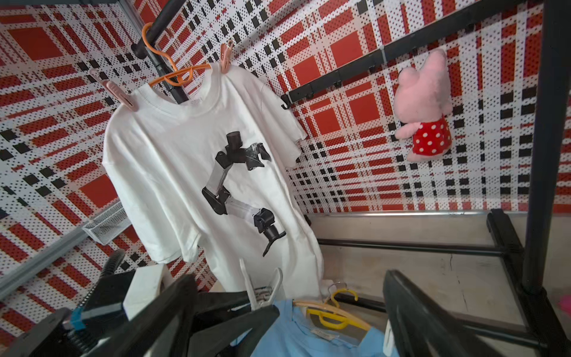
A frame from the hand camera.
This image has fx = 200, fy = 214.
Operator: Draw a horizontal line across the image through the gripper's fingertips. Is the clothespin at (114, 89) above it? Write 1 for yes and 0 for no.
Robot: 1.
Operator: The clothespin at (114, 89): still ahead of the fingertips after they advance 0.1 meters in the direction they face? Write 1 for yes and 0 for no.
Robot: 1
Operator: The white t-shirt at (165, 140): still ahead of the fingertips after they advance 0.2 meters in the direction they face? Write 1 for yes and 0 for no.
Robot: 1
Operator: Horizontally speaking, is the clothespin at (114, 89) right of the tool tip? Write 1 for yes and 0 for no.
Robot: 0
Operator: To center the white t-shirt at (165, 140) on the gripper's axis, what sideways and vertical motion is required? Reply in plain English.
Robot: The alignment correction needed for the white t-shirt at (165, 140) in gripper coordinates is 251 millimeters to the left and 34 millimeters down.
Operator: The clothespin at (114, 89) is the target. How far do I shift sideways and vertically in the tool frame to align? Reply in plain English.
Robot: Aligning the claw with the clothespin at (114, 89) in the gripper's frame takes 297 millimeters to the left and 58 millimeters up.
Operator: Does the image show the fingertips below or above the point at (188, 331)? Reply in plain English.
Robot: In the image, the fingertips are above the point at (188, 331).
